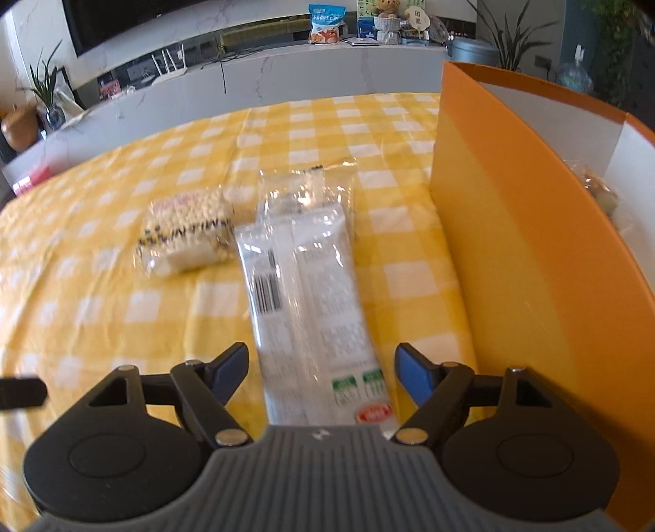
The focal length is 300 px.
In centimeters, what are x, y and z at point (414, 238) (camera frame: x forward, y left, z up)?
(22.4, -6.8, 2.8)

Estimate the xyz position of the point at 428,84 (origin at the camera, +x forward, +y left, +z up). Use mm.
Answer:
(1383, -571, 1048)

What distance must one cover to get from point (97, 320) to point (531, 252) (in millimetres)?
286

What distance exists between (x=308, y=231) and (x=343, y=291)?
0.143ft

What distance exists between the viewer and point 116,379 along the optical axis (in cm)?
7.3

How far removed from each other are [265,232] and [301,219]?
2.3 centimetres

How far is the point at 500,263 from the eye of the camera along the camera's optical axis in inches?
5.01

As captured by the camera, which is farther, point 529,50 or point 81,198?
point 529,50

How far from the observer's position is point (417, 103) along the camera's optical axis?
39.7cm

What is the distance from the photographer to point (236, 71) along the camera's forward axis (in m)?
1.28

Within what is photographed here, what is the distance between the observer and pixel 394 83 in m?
1.39

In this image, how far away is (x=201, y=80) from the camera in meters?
1.28

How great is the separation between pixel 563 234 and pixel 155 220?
0.27 meters

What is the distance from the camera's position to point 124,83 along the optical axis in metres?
1.38

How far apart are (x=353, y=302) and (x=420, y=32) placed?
1.83m

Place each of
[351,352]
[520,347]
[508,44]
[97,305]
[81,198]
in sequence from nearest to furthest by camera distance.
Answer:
[520,347] → [351,352] → [97,305] → [81,198] → [508,44]

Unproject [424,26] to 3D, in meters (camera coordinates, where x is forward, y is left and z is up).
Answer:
(1.233, -0.566, 1.399)

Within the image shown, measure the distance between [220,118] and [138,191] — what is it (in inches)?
7.50

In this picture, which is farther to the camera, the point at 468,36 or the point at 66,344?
the point at 468,36

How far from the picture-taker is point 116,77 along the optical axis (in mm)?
1335

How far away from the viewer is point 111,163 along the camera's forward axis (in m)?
0.39

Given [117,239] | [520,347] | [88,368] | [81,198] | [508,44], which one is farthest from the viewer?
[508,44]

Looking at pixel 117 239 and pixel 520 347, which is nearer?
pixel 520 347
